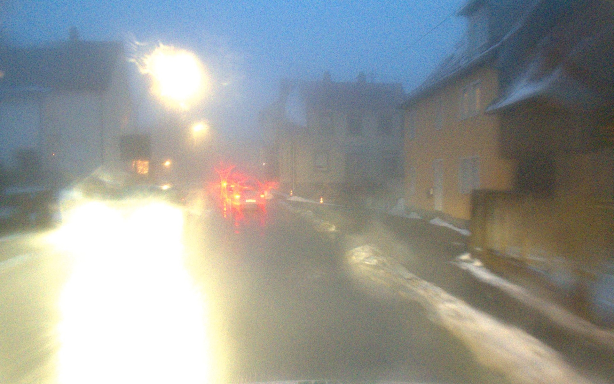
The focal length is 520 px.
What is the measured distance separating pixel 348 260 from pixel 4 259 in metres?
6.77

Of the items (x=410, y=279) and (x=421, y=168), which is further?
(x=421, y=168)

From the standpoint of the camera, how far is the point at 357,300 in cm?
716

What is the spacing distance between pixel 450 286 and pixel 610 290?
2.61 metres

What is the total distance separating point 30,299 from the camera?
6983 mm

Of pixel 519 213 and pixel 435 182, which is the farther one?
pixel 435 182

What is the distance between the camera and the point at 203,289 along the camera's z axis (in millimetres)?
7665

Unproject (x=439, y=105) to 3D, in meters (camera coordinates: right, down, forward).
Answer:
(5.94, -3.70, 23.97)

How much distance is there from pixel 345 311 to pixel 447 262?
4.69m

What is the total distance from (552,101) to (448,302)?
2.88 metres

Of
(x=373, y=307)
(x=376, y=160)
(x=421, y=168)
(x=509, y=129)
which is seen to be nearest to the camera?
(x=373, y=307)

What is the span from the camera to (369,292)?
768 centimetres

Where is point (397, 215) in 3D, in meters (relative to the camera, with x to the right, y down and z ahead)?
(4.93, 1.45, 30.00)

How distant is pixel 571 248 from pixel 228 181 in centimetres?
3343

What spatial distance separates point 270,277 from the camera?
28.9 feet

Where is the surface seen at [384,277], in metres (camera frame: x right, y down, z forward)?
(1.29, 1.49, 9.15)

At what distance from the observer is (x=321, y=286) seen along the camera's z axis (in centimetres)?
824

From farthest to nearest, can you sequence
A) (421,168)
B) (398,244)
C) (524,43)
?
1. (421,168)
2. (398,244)
3. (524,43)

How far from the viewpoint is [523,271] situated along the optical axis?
8.97m

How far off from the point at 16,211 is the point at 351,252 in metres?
9.04

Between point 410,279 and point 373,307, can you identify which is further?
point 410,279

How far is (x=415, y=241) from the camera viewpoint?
14.9m

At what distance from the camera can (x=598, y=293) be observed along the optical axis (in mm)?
6211
